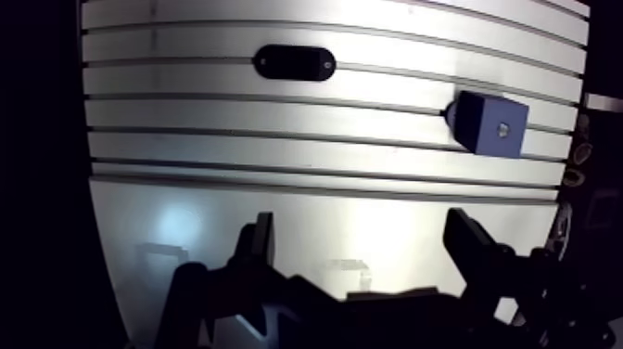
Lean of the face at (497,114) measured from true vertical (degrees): 89
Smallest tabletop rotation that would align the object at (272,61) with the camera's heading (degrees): 81
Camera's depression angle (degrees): 71
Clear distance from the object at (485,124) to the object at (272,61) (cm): 16.8
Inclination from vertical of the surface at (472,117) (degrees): 5
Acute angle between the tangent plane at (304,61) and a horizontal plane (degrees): 3
